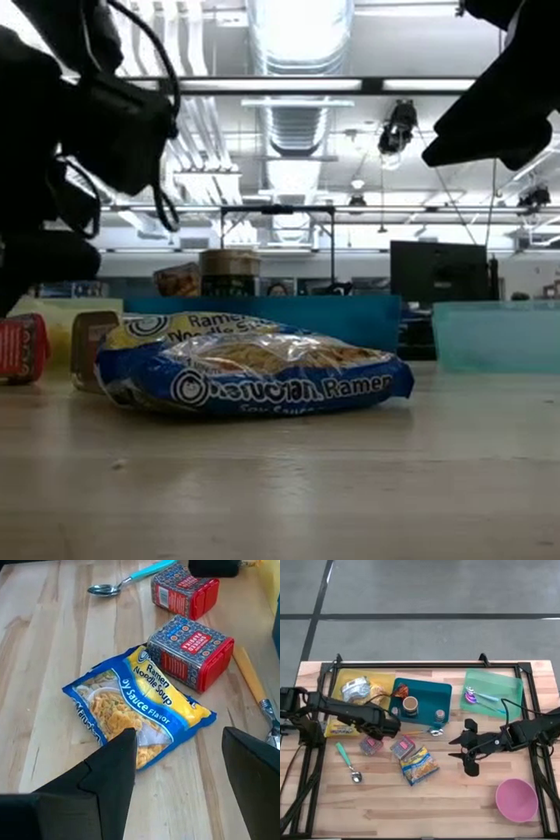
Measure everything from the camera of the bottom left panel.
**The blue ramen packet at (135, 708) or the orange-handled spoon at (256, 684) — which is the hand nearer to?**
the blue ramen packet

